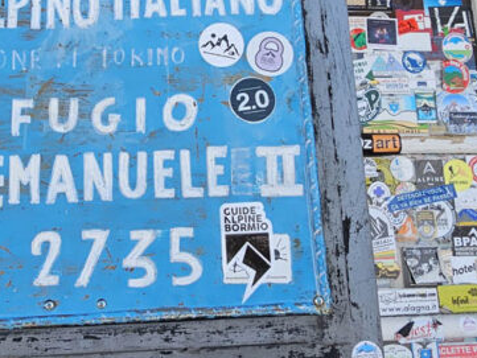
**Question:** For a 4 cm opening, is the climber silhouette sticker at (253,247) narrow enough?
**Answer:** No.

